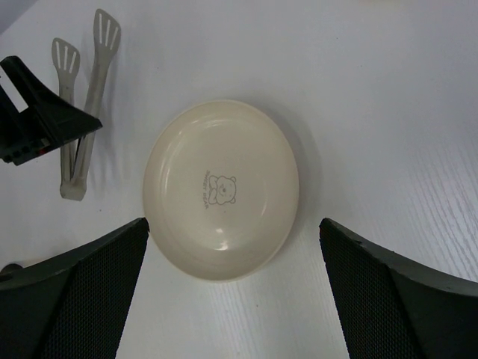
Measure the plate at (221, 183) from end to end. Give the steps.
Actual size ≈ 19.4 cm
Endpoints: (214, 101), (227, 280)
Apparent size = √((227 − 214)² + (280 − 101)²) = 179 px
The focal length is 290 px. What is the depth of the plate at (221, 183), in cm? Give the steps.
Distance from the camera = focal length × actual size ÷ apparent size = 290 × 19.4 ÷ 179 = 31.4 cm
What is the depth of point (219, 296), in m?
0.330
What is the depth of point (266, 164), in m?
0.309
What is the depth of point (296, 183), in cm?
28.2
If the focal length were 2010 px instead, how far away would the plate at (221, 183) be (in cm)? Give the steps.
Distance from the camera = focal length × actual size ÷ apparent size = 2010 × 19.4 ÷ 179 = 217.8 cm
